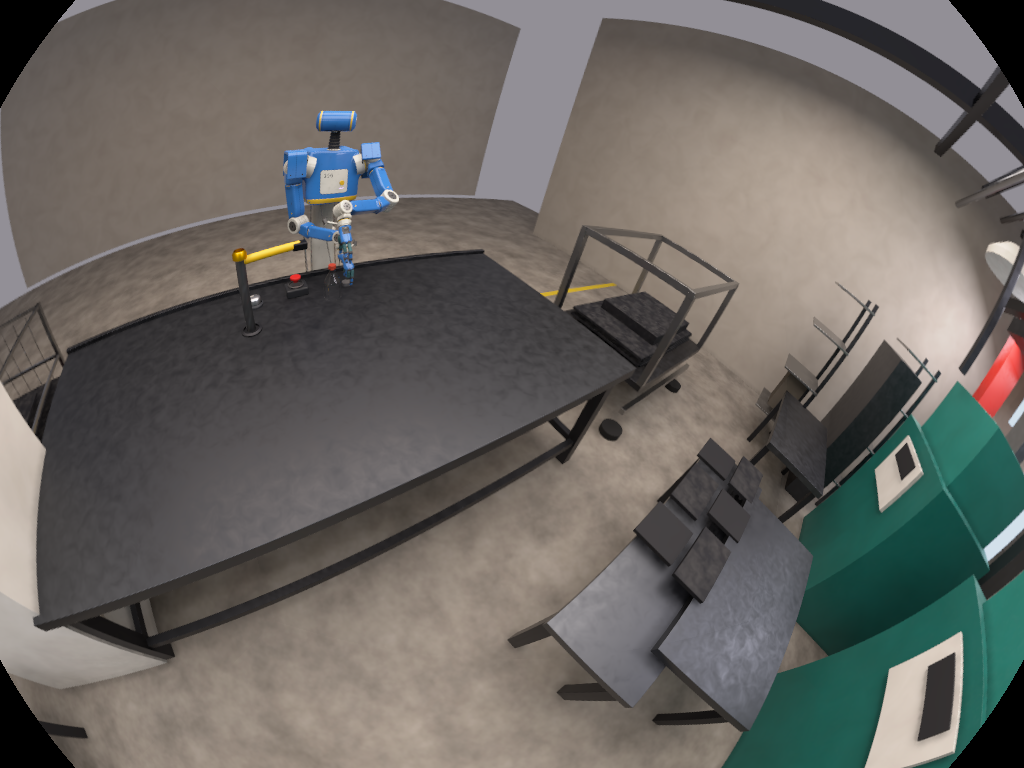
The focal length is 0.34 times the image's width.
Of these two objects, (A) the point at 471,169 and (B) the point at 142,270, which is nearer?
(B) the point at 142,270

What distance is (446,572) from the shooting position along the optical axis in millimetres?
1557

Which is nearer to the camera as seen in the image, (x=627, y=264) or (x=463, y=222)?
(x=627, y=264)

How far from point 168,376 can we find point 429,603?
60.48 inches

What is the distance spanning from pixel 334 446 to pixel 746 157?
4.968 meters

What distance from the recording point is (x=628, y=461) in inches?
96.03

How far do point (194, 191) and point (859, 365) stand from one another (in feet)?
32.192

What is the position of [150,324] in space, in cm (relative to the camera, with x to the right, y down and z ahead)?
(-179.9, -29.6, 105.8)

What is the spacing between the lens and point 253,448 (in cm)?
87.8

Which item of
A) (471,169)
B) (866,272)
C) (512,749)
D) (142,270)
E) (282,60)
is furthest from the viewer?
(471,169)

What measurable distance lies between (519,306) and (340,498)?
140.6 centimetres

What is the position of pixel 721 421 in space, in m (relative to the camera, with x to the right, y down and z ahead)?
(2.157, 0.386, 3.155)

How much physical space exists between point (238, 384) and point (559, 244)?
553.3cm

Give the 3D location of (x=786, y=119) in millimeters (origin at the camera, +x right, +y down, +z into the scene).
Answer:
(3255, -3136, 2373)

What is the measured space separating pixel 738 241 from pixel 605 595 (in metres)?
4.321

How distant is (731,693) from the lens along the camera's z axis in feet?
2.415

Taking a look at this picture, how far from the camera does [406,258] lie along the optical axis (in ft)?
6.636

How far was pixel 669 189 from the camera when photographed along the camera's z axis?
3.938m

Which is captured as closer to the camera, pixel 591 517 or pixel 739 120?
pixel 591 517

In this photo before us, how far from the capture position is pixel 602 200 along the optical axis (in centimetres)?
476.8

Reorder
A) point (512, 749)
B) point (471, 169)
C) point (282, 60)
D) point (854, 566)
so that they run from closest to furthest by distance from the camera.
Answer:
point (512, 749) < point (854, 566) < point (282, 60) < point (471, 169)

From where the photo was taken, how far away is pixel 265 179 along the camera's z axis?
4253 millimetres

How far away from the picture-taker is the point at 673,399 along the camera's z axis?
3.198m
